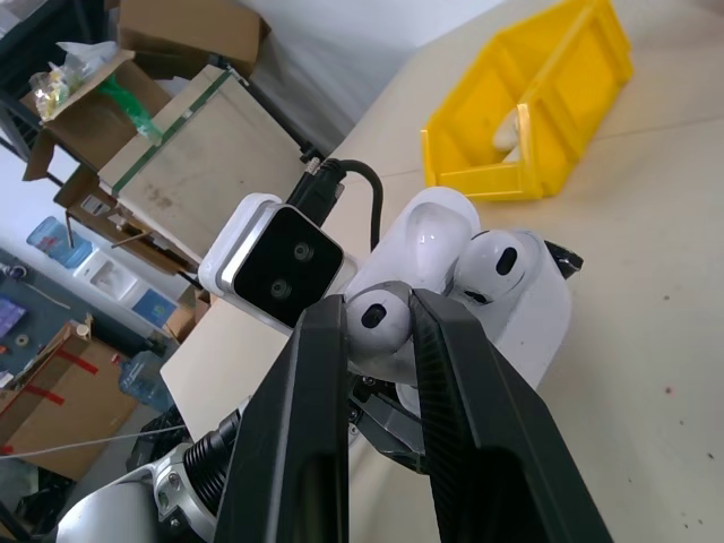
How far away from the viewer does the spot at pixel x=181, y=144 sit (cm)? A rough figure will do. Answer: 107 cm
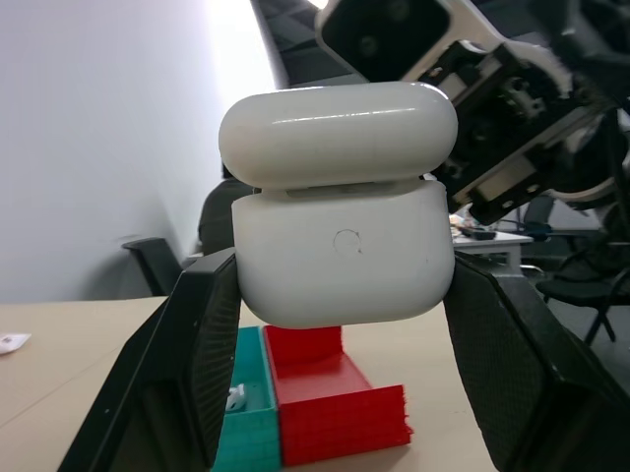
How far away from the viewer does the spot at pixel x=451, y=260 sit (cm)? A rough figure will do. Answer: 9 cm
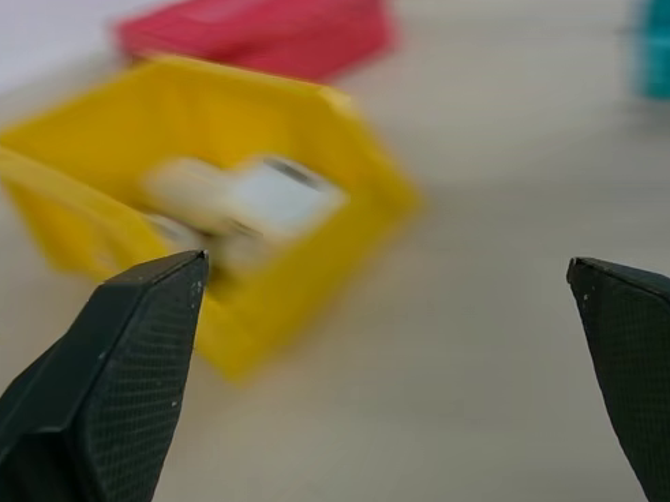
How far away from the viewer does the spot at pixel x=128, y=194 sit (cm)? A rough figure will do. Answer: 30 cm
